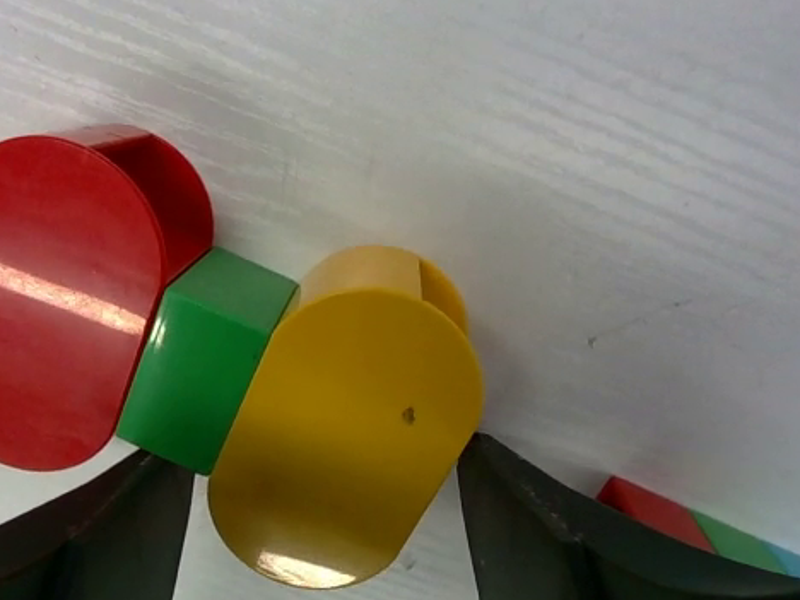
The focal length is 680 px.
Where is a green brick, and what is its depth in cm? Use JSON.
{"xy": [219, 311], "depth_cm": 11.2}
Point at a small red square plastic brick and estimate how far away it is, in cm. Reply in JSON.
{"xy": [638, 501], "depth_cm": 14.2}
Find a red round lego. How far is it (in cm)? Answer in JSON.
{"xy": [64, 235], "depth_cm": 10.9}
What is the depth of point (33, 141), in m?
0.104
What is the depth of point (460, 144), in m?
0.126
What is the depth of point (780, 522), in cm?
14.8
